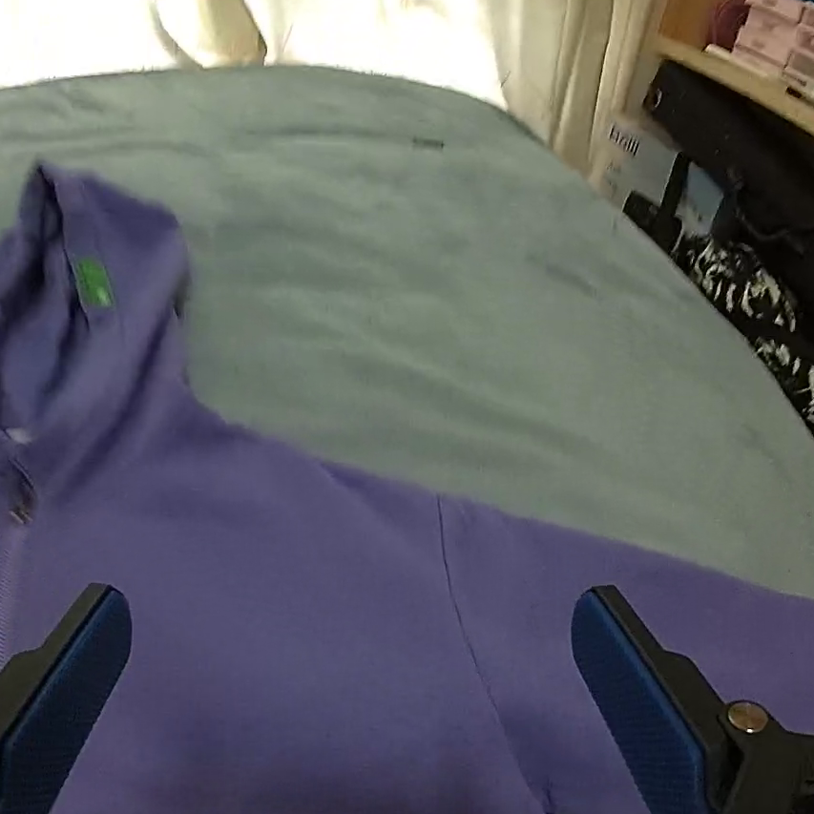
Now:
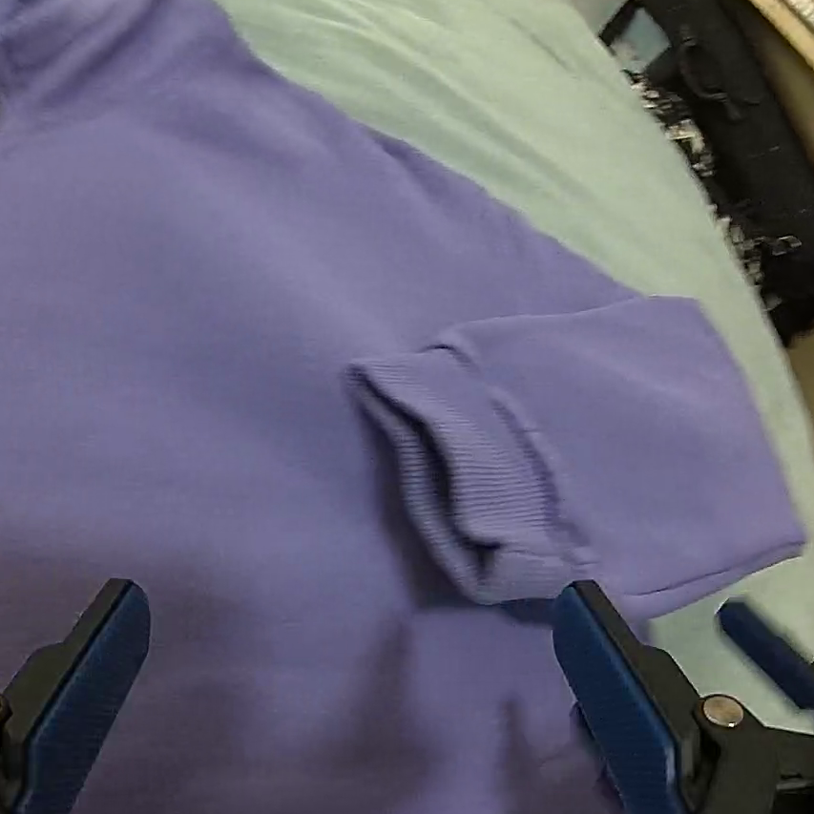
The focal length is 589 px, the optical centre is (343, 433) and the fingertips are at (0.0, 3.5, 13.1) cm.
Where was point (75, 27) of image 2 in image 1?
[70, 432]
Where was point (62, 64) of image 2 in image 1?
[66, 464]
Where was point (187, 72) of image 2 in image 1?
[163, 453]
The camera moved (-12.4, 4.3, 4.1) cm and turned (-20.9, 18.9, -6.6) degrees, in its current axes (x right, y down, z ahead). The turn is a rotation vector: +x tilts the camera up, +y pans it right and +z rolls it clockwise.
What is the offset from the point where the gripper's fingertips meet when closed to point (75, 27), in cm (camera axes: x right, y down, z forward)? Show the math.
In image 1: (70, 432)
Lens distortion: too large to triangulate
Estimated depth ≈ 17.7 cm
Right of the camera ≈ -10.8 cm
Down from the camera ≈ -16.4 cm
From the fingertips = (right, down, depth) − fingertips = (-10.8, -16.4, 17.7) − (0.0, 3.5, 13.1) = (-10.8, -19.9, 4.6) cm
Between the fingers? no
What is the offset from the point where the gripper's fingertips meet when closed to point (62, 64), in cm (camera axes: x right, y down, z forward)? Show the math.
In image 1: (66, 464)
Lens distortion: too large to triangulate
Estimated depth ≈ 17.8 cm
Right of the camera ≈ -11.0 cm
Down from the camera ≈ -14.5 cm
From the fingertips = (right, down, depth) − fingertips = (-11.0, -14.5, 17.8) − (0.0, 3.5, 13.1) = (-11.0, -18.0, 4.7) cm
Between the fingers? no
